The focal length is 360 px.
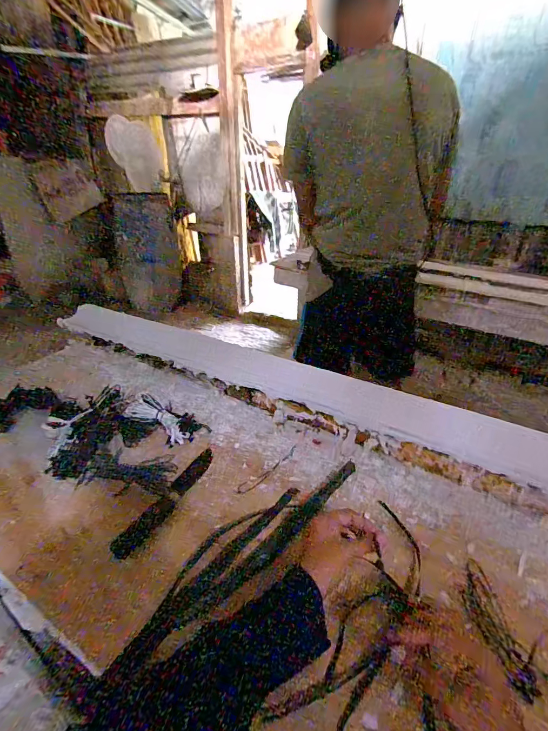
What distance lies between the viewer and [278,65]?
2174mm

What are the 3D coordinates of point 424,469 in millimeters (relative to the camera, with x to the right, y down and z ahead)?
(245, 169, 589)

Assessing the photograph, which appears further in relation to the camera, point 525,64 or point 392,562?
point 525,64

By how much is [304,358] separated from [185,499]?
801 mm

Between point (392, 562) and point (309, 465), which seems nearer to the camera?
point (392, 562)

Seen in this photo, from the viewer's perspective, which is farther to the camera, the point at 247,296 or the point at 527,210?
the point at 247,296

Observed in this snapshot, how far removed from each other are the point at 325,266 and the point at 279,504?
82.8 centimetres

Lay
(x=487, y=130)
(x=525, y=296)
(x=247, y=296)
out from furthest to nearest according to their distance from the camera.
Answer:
(x=247, y=296) > (x=487, y=130) > (x=525, y=296)

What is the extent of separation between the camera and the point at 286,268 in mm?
1529

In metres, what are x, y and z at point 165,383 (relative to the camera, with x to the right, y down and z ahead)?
(-0.240, 0.040, 0.795)

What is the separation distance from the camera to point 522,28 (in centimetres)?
157.7

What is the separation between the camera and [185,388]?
0.794 meters

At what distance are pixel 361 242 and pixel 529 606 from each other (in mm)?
928

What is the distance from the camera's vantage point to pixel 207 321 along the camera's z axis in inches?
110.28

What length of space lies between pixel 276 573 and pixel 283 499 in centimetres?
11.7

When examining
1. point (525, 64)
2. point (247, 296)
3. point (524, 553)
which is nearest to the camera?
point (524, 553)

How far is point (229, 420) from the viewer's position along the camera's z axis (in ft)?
2.285

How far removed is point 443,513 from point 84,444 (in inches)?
22.51

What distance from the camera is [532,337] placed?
1.192 m

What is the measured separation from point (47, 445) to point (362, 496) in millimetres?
496

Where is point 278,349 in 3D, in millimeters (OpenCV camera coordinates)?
(28, -115, 2512)

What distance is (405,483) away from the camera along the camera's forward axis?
57.6cm

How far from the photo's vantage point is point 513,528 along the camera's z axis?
51.4cm
